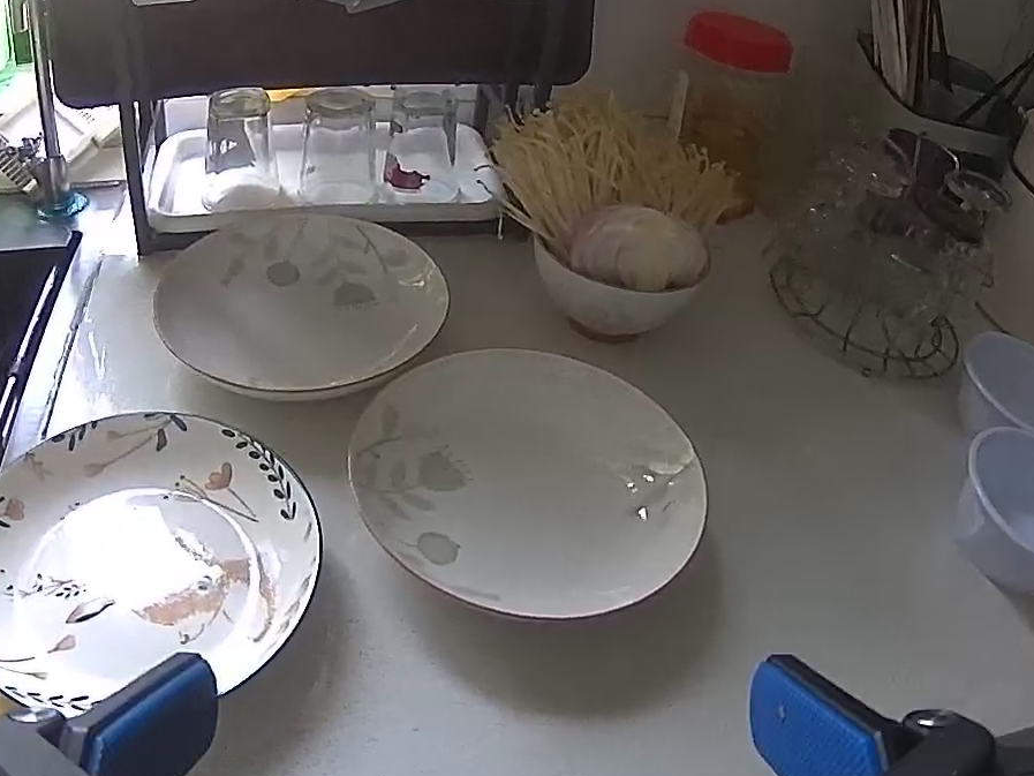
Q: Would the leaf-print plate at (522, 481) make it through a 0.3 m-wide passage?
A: yep
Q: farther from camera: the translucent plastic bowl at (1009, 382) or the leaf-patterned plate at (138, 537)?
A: translucent plastic bowl
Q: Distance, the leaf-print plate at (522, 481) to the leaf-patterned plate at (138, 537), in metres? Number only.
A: 0.206
